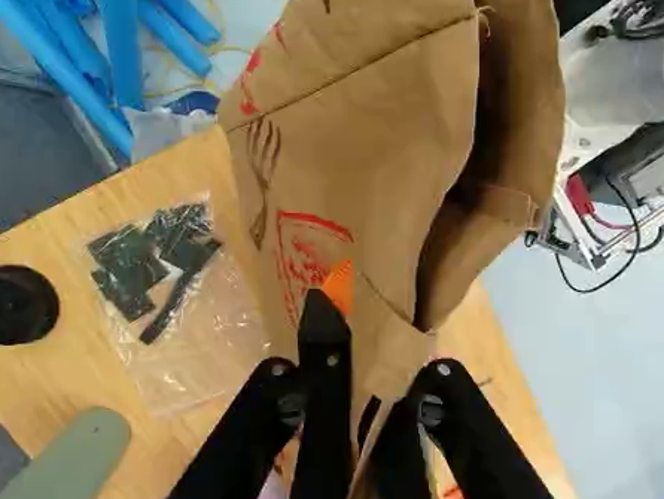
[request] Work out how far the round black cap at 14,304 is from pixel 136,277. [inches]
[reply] About 5.0 in.
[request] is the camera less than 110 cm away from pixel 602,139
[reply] yes
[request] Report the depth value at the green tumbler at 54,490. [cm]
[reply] The depth is 35.5 cm.
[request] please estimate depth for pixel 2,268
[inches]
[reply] Roughly 16.2 in.
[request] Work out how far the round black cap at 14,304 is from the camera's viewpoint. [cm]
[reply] Roughly 41.2 cm from the viewpoint.
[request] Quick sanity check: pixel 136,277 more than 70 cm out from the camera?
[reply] no
